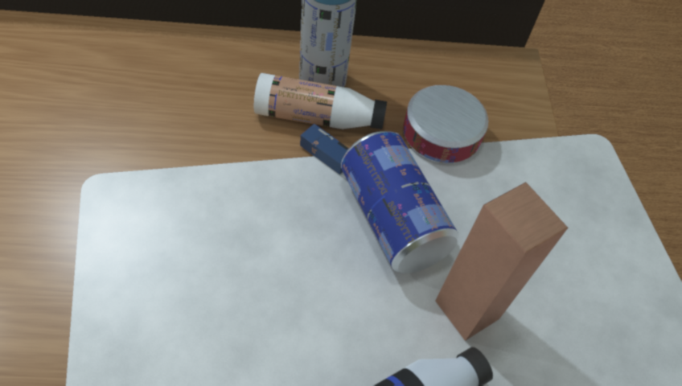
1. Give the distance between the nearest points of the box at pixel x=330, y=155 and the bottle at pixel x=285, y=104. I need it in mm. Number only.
5
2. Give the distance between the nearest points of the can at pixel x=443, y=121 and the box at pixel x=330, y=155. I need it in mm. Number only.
64
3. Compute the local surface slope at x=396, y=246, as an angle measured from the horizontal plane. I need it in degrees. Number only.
62
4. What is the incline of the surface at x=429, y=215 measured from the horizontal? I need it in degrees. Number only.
8
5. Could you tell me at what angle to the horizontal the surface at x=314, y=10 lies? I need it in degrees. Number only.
90
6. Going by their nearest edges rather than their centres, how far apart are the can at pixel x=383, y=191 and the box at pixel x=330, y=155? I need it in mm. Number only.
6
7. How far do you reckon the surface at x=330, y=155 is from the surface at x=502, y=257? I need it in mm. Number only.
236
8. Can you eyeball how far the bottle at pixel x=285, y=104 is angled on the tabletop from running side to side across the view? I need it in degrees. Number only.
9
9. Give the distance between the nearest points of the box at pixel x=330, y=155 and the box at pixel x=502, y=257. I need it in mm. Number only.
160
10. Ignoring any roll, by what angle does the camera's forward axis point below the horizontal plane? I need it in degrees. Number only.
56
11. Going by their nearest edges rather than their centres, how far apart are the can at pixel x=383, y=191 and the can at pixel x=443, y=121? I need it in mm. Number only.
26
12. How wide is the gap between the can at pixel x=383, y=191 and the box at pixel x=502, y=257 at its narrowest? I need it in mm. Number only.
25
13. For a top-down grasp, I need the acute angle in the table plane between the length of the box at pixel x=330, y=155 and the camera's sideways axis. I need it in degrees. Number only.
40
